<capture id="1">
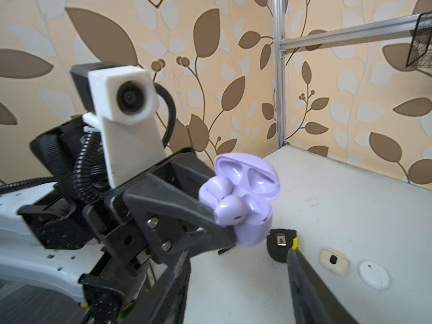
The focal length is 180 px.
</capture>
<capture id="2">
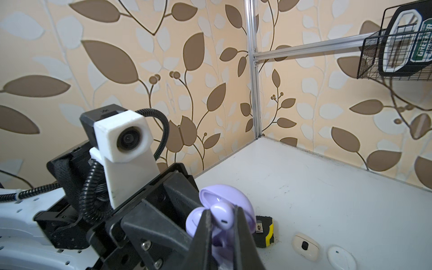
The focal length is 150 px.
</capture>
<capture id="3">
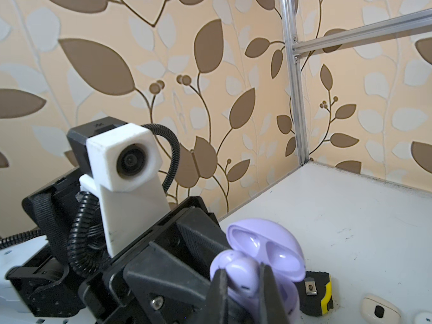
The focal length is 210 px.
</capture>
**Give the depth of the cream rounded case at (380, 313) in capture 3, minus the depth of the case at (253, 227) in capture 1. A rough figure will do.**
21 centimetres.

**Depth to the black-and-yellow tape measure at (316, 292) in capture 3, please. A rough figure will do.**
About 37 centimetres.

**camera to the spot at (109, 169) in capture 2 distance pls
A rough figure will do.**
About 13 centimetres.

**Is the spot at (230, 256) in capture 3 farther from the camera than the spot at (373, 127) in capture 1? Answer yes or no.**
No.

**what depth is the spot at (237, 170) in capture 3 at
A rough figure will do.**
About 77 centimetres.

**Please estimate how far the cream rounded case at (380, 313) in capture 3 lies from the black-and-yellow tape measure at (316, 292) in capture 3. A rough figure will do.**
About 10 centimetres.

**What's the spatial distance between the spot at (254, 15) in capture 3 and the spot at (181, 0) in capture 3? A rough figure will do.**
About 25 centimetres.

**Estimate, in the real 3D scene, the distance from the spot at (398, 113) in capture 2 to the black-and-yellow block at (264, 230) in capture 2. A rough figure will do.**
About 53 centimetres.

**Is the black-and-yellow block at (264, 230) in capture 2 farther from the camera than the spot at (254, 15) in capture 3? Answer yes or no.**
No.

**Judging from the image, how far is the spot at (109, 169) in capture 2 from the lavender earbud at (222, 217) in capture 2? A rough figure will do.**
About 10 centimetres.

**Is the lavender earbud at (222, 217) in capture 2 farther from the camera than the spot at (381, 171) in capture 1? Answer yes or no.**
No.

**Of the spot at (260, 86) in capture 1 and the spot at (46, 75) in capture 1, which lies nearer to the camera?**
The spot at (46, 75) in capture 1.

